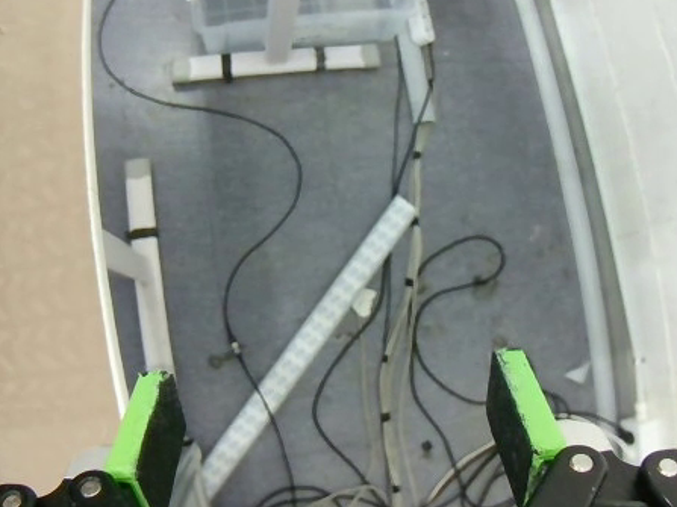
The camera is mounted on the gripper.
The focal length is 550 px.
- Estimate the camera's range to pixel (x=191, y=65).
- Pixel (x=191, y=65) sits about 47.6 in away.
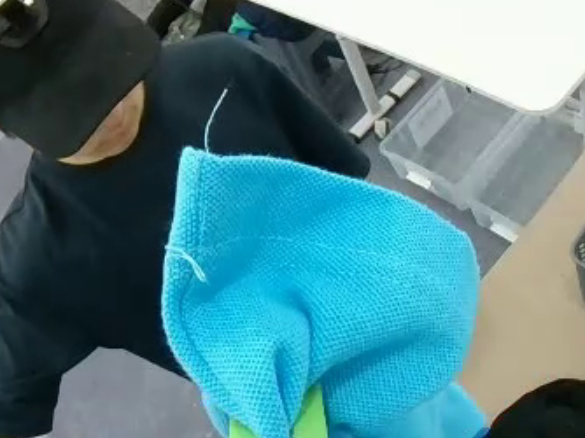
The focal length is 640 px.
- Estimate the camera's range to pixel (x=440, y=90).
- Pixel (x=440, y=90) sits about 86.7 in away.
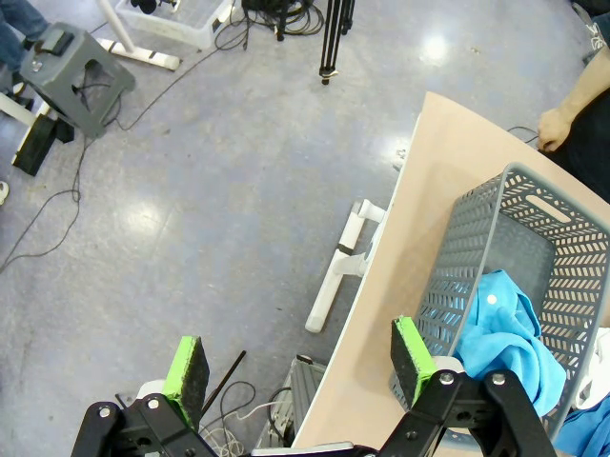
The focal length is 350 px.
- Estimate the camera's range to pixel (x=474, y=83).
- Pixel (x=474, y=83) sits about 56.0 in away.
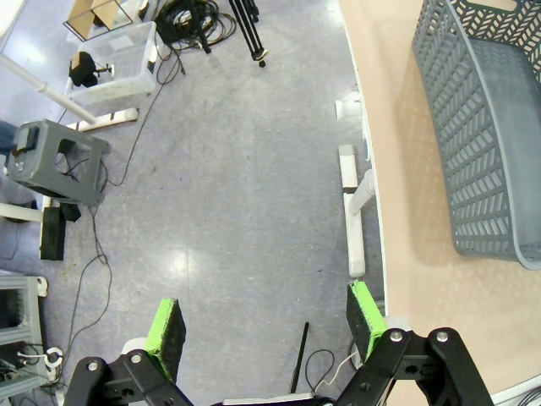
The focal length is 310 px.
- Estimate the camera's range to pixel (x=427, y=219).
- Pixel (x=427, y=219) sits about 11.5 in away.
